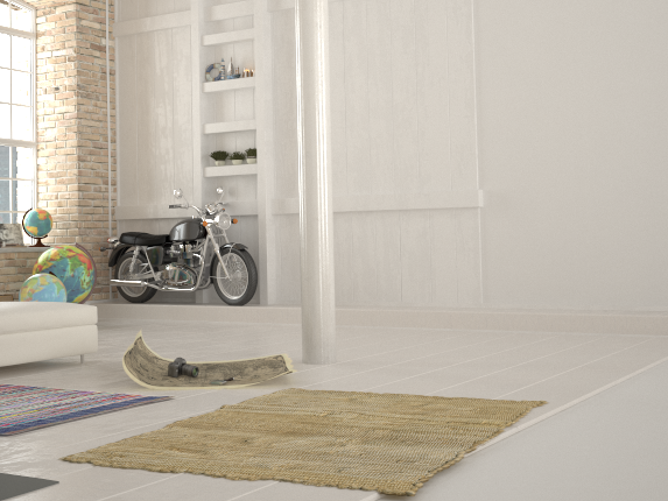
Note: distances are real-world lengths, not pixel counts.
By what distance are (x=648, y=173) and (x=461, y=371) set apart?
11.9ft

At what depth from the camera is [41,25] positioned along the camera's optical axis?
1210cm

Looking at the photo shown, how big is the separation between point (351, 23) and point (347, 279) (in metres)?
2.69

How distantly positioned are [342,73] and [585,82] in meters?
2.57

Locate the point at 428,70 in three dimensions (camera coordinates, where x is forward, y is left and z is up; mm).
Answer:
(10450, -946, 1814)

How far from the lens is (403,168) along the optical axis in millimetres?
10607

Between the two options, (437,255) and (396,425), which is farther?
(437,255)

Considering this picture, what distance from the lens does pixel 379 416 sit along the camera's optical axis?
505cm

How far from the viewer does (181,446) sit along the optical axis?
14.4 ft

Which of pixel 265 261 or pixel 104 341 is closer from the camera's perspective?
pixel 104 341

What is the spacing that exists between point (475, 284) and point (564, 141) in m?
1.62

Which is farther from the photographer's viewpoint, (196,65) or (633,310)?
(196,65)

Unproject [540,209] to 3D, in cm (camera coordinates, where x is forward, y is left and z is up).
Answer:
(995, -194, 40)

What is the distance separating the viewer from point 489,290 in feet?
33.5

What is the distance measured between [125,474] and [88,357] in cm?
418

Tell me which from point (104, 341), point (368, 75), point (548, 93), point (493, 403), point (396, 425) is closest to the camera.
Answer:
point (396, 425)

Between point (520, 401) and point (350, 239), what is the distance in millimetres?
5550

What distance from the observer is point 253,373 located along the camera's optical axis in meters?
6.68

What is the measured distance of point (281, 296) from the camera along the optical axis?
37.3ft

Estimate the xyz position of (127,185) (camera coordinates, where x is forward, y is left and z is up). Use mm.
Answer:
(12400, 2494, 780)

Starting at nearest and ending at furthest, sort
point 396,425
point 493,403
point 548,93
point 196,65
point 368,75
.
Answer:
point 396,425 < point 493,403 < point 548,93 < point 368,75 < point 196,65

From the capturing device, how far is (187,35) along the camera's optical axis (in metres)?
11.9

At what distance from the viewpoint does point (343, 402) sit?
554 centimetres
